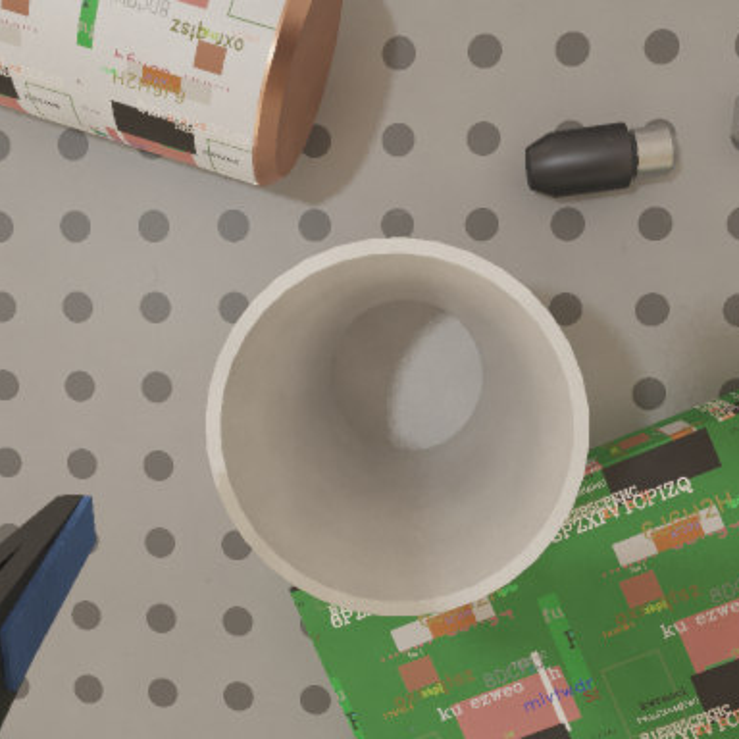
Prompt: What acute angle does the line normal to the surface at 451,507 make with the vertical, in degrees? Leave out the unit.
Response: 84

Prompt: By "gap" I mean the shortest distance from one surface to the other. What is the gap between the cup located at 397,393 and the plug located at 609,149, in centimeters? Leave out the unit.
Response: 4.0

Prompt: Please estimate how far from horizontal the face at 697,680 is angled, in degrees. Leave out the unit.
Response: 0

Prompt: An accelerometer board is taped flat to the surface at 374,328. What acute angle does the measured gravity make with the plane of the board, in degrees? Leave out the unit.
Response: 90

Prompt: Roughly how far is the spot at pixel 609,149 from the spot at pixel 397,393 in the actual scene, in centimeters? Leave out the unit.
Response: 9.6

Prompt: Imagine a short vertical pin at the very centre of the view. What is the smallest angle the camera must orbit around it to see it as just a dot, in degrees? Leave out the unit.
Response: 7

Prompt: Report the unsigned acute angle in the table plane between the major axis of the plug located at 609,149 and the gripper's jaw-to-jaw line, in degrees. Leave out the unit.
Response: 7

